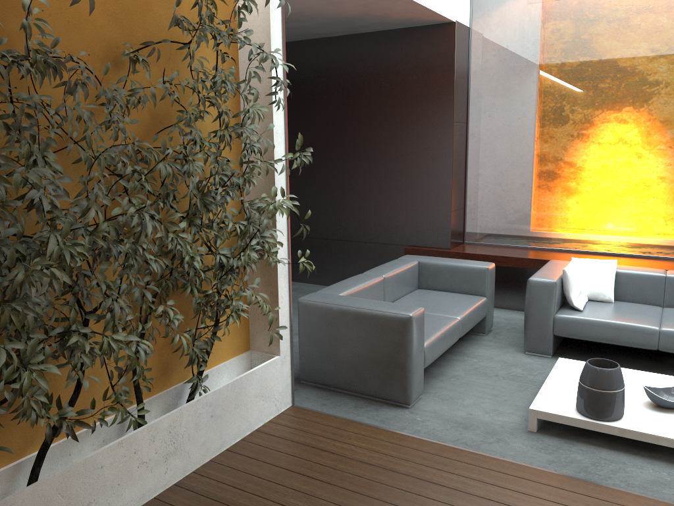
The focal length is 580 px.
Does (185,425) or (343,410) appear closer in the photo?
(185,425)

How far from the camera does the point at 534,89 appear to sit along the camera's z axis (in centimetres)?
622

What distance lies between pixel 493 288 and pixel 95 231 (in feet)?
12.9

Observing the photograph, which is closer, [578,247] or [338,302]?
[338,302]

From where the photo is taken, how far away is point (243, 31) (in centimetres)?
355

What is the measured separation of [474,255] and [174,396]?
3.85 metres

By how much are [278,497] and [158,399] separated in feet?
2.82

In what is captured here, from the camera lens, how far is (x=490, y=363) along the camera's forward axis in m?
4.74

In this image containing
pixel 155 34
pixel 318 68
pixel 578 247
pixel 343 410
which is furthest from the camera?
pixel 318 68

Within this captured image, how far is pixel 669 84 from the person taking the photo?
5.59 meters

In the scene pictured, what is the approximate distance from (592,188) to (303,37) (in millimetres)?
3644

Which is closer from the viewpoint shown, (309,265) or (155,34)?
(155,34)

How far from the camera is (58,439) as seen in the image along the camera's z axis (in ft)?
8.99

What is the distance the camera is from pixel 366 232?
22.9 feet

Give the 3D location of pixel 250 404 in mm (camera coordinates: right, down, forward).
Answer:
(-532, 928, 3586)

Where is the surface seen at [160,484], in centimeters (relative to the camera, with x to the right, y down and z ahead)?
(-90, 118, 299)

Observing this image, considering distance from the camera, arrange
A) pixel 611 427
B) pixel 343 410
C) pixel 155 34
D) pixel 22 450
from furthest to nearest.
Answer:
pixel 343 410 > pixel 611 427 > pixel 155 34 > pixel 22 450

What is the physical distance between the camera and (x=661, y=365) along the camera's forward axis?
4.66 meters

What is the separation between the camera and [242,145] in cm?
370

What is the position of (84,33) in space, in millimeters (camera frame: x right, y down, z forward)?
(-1161, -1007, 2685)

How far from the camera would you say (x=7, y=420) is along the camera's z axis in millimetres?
2521

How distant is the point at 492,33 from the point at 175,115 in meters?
4.38

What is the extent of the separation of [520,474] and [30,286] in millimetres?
2554
